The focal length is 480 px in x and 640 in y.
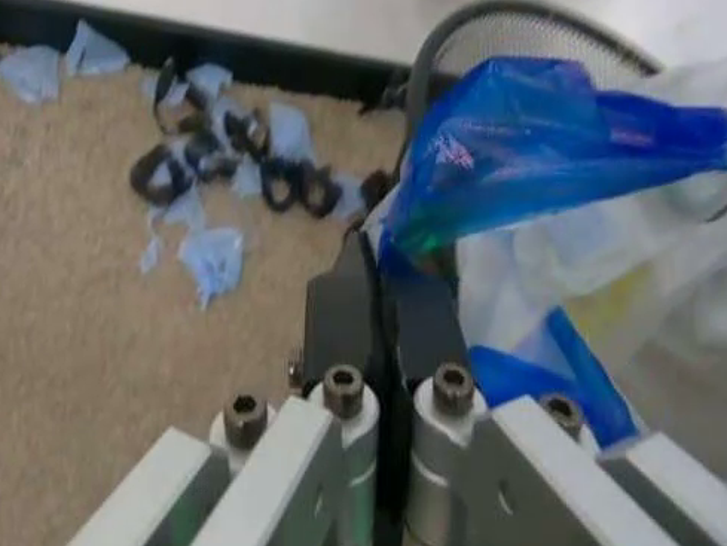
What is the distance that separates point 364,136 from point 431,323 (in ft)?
1.650

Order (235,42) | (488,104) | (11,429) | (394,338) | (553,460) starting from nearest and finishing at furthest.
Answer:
1. (553,460)
2. (394,338)
3. (488,104)
4. (11,429)
5. (235,42)

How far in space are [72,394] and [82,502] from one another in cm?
6.6

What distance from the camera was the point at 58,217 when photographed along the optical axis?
42.5 cm

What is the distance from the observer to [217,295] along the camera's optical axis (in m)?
0.448

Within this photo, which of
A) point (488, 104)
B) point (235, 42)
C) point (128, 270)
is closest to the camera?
point (488, 104)

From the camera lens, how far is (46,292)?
0.397 meters

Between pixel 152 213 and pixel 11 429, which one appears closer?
pixel 11 429

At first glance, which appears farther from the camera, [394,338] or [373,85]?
[373,85]

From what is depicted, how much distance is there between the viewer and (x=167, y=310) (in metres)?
0.428

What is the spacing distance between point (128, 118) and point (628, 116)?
1.589ft

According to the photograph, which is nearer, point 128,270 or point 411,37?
point 128,270

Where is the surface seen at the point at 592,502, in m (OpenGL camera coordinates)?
(0.029, -0.022, -0.064)

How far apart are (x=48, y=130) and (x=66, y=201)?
68 mm

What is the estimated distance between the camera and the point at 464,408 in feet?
0.281

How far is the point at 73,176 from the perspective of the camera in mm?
445

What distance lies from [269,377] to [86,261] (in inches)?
7.29

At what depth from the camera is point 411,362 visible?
0.093 m

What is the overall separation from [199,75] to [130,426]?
29.3 centimetres

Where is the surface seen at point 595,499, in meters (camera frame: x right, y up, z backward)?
(0.030, -0.022, -0.065)

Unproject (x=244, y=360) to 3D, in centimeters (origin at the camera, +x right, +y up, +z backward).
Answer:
(-10.9, -6.0, -43.3)

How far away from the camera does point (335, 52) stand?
0.554 meters

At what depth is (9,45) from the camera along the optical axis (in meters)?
0.466
